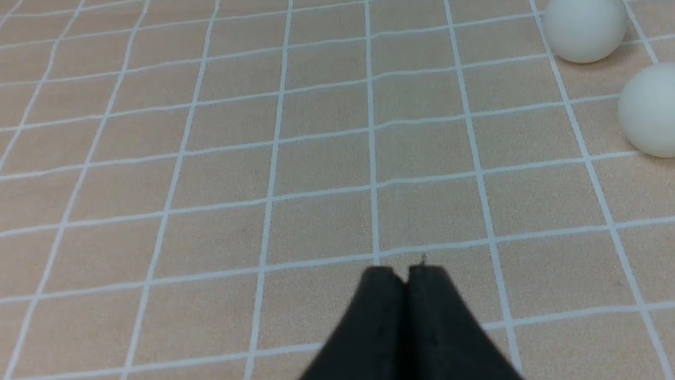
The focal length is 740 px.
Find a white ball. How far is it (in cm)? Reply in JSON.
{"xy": [671, 97], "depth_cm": 29.8}
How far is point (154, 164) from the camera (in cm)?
35.9
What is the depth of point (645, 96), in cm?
30.4
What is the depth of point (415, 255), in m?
0.298
